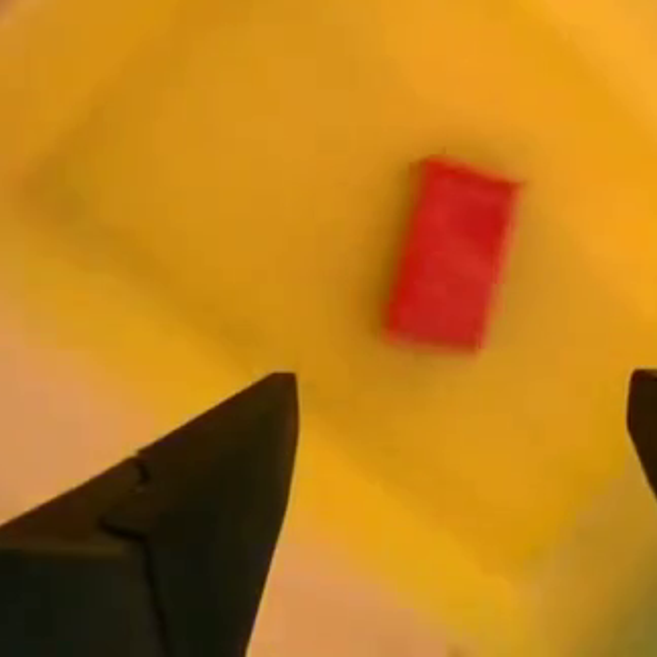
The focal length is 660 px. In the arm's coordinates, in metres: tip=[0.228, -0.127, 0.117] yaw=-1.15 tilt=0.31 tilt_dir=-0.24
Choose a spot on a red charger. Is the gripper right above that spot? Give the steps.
Red charger: pixel (457, 242)
Spot straight below the gripper: (374, 303)
Gap right in the picture ≈ 0.026 m
Gap up in the picture ≈ 0.022 m
Picture right, in the arm's axes = (cos(yaw), sin(yaw)) = (cos(-1.15), sin(-1.15)) = (0.408, -0.913)
Picture up, in the arm's axes = (-sin(yaw), cos(yaw)) = (0.913, 0.408)
Move = gap right · picture right + gap up · picture up = 0.026 · (0.408, -0.913) + 0.022 · (0.913, 0.408) = (0.031, -0.015) m
New position = tip + move = (0.228, -0.127) + (0.031, -0.015) = (0.259, -0.142) m
Length of the move = √(0.031² + (-0.015)²) = 0.034 m
Lined up (within 0.02 m)? 0.034 ≥ 0.02, so no
